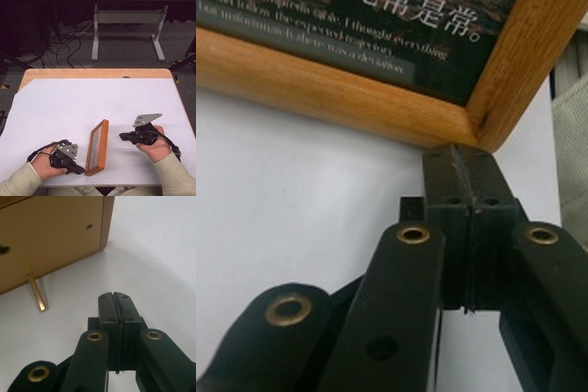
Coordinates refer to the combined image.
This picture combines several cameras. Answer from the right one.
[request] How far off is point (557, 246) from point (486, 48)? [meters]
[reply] approximately 0.055 m
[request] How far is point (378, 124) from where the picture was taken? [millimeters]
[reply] approximately 104 mm
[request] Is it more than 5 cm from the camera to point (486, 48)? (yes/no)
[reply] yes
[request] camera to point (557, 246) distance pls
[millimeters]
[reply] approximately 67 mm
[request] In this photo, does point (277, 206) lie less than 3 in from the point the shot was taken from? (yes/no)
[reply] no
